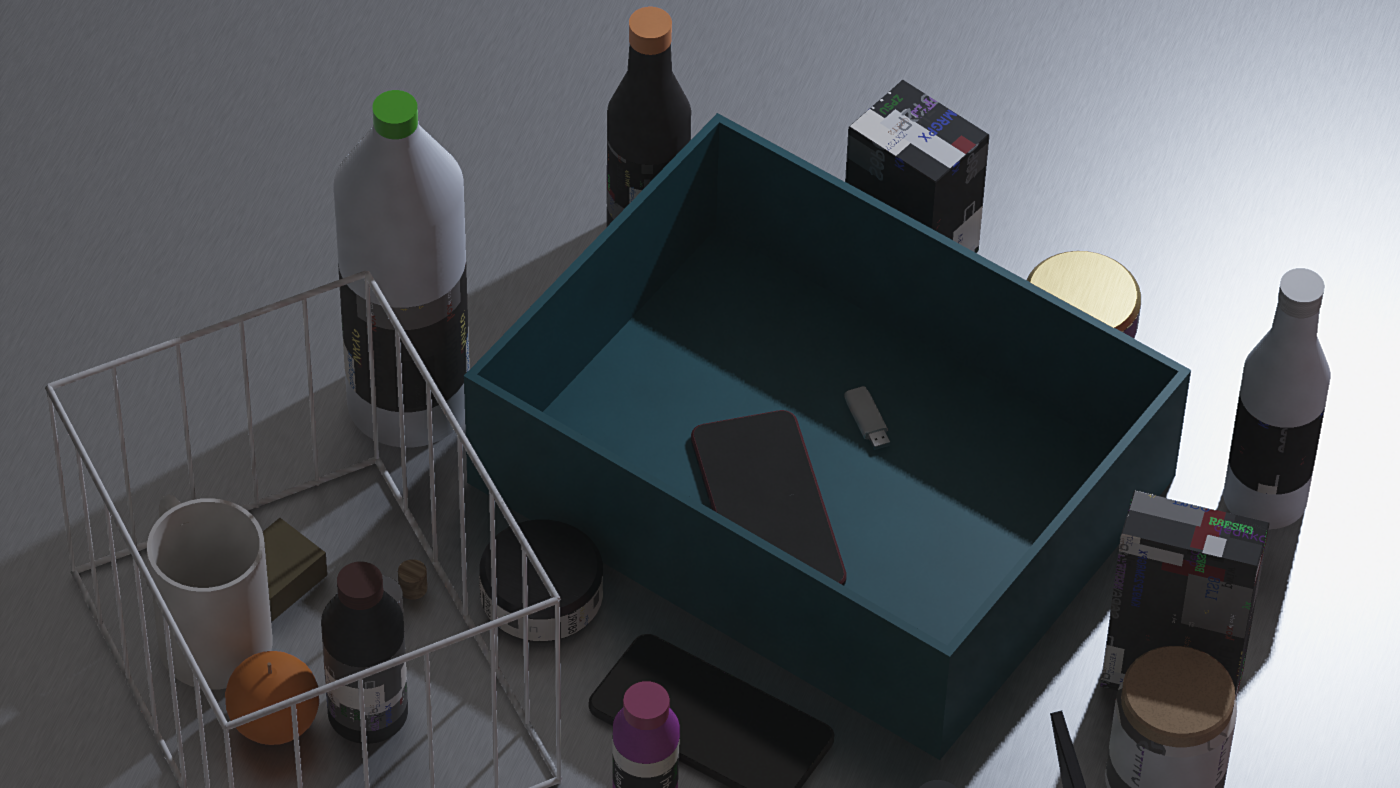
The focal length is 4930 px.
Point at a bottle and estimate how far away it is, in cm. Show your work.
Position in the image: (1280, 409)
Edges: (1239, 389), (1325, 405)
Size in pixels = sqrt((1325 - 1239)^2 + (405 - 389)^2) = 87 px
Actual size ≈ 6.0 cm
Distance from the camera = focal length * actual size / size in pixels = 4930 * 6.0 / 87 = 340.0 cm
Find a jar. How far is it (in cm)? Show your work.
Position in the image: (1172, 722)
Edges: (1114, 712), (1234, 729)
Size in pixels = sqrt((1234 - 1114)^2 + (729 - 712)^2) = 121 px
Actual size ≈ 7.9 cm
Distance from the camera = focal length * actual size / size in pixels = 4930 * 7.9 / 121 = 321.9 cm
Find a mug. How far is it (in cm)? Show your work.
Position in the image: (210, 586)
Edges: (201, 499), (218, 688)
Size in pixels = sqrt((218 - 201)^2 + (688 - 499)^2) = 190 px
Actual size ≈ 13.2 cm
Distance from the camera = focal length * actual size / size in pixels = 4930 * 13.2 / 190 = 342.5 cm
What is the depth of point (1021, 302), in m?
3.44
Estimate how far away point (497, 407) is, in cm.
337.2
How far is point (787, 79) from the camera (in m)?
3.71
